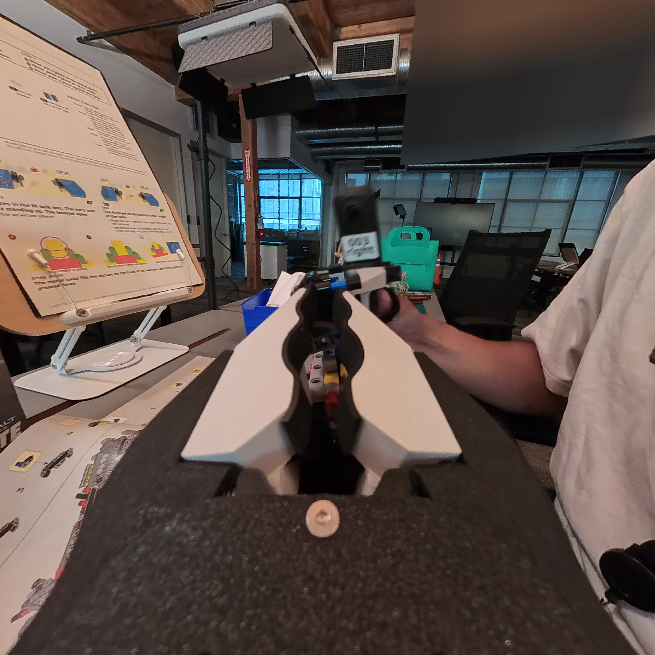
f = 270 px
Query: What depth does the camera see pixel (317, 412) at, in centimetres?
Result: About 12.9 centimetres
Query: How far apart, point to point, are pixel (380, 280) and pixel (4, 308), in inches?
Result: About 16.9 inches
